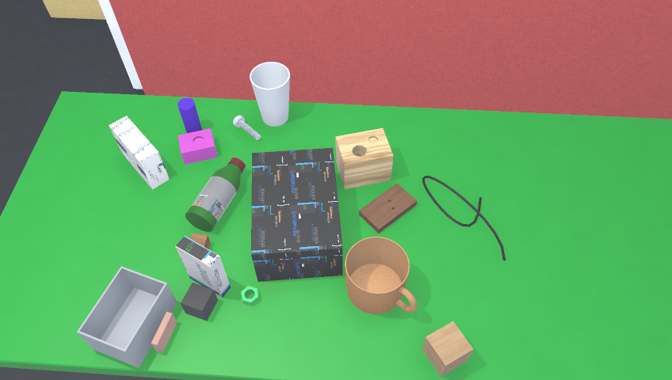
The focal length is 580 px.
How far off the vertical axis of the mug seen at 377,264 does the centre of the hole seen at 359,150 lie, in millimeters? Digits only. 230
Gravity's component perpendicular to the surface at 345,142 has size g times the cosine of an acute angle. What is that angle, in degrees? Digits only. 0
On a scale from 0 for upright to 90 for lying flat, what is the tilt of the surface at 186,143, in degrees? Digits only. 90
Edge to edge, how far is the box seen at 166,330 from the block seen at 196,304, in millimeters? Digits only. 18
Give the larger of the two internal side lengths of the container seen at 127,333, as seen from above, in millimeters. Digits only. 108
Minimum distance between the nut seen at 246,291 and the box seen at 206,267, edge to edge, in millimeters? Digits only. 24
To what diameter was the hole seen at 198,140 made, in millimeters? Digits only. 20
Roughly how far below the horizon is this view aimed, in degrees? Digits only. 54
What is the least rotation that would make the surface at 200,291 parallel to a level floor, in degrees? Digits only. 0
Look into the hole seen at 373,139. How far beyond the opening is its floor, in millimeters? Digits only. 5
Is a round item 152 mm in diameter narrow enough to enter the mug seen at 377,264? no
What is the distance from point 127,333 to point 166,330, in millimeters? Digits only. 69
